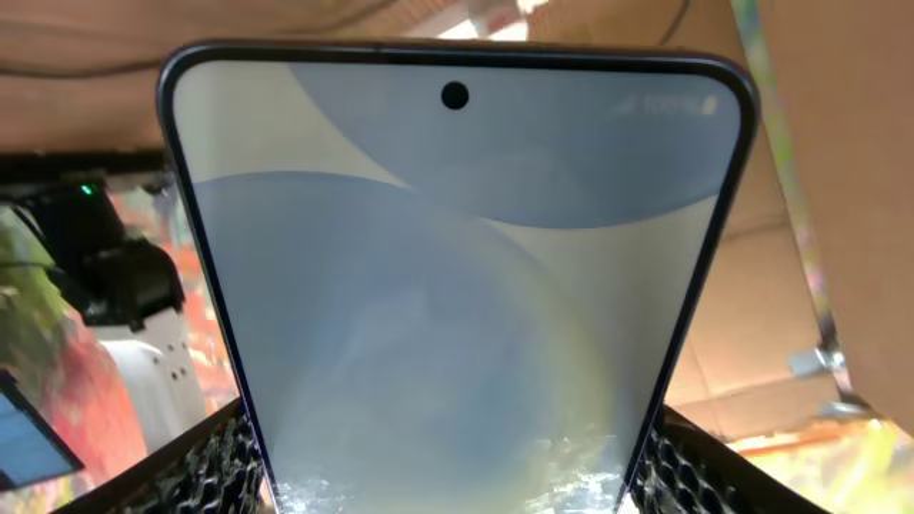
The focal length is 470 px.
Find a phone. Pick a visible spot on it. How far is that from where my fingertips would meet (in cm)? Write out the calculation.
Where the fingertips would meet: at (453, 422), depth ~ 9.5 cm
Phone: at (457, 286), depth ~ 6.9 cm
Forward = object depth - fingertip depth = 6.9 - 9.5 = -2.6 cm
Right of the fingertips ~ 0.1 cm
Down from the fingertips ~ -2.9 cm
Total distance = sqrt(forward**2 + right**2 + down**2) = sqrt((-2.6)**2 + 0.1**2 + (-2.9)**2) = 3.9 cm
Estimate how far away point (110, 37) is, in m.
0.287
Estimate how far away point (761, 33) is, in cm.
73.6
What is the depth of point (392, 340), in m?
0.074
